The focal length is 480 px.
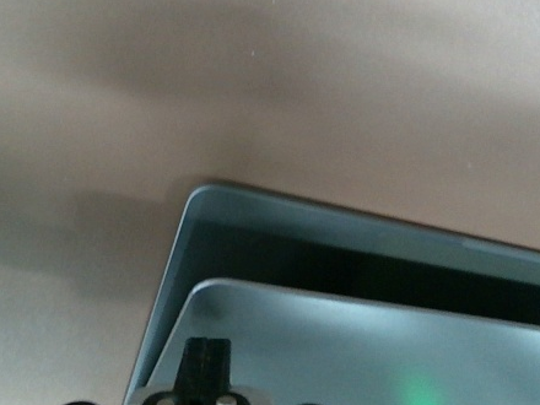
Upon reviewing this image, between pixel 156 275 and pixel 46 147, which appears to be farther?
pixel 156 275

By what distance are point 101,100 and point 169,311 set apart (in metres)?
0.10

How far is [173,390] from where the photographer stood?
4.96 inches

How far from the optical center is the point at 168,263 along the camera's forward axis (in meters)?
0.20

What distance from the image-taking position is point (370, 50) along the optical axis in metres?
0.17

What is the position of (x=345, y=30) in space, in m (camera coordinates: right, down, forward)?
(0.026, -0.060, 0.166)

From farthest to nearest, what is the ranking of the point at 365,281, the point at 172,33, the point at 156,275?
1. the point at 365,281
2. the point at 156,275
3. the point at 172,33

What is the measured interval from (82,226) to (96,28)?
7.8cm

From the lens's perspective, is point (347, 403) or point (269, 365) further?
point (347, 403)

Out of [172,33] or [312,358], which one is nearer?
[172,33]

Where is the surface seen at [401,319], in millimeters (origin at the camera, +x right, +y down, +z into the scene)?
(51, 45, 189)

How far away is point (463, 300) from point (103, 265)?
0.575ft

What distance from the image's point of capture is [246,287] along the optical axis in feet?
0.54

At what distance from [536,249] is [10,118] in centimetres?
24.4

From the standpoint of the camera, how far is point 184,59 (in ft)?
0.52

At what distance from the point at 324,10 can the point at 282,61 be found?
22 millimetres

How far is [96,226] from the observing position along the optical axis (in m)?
0.19

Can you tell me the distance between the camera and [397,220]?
0.710ft

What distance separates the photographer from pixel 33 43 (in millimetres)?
147

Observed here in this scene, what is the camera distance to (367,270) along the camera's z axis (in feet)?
0.73

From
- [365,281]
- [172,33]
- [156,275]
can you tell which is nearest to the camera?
[172,33]

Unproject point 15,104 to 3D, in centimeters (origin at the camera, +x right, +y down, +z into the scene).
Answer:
(-8.7, -3.3, 15.6)

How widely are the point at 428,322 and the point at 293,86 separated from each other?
0.11 metres
